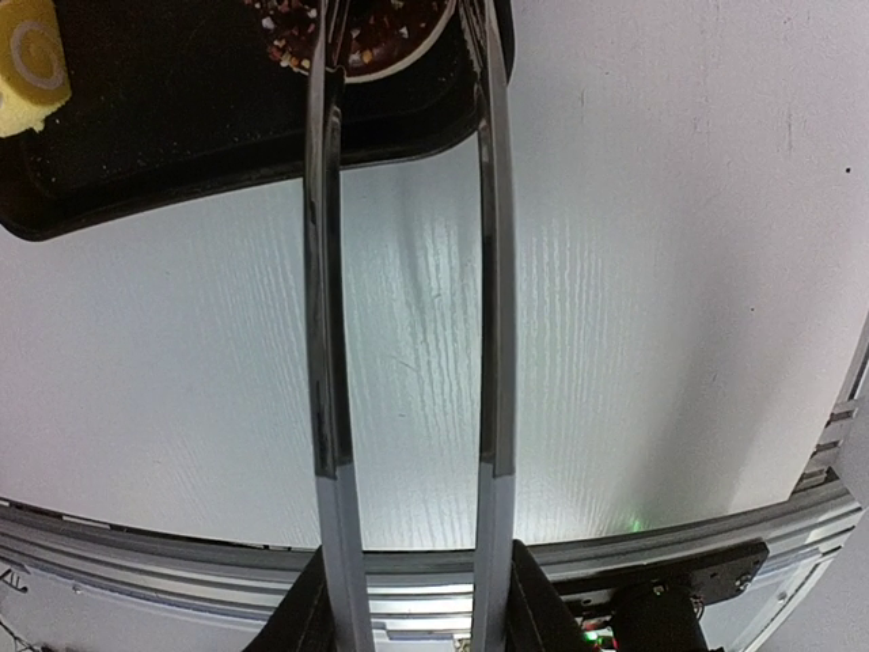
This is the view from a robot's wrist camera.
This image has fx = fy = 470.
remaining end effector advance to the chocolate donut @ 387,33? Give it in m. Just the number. 0.102
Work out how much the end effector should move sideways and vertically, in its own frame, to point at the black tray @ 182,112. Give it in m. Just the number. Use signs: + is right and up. -0.096, 0.096
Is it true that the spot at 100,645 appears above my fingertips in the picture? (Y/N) N
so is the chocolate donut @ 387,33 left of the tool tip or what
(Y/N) Y
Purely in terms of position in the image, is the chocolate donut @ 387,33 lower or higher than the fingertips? higher
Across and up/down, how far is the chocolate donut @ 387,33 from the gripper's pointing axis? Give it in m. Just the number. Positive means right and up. -0.011, 0.116
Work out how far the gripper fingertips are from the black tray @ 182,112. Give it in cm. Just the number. 18.1
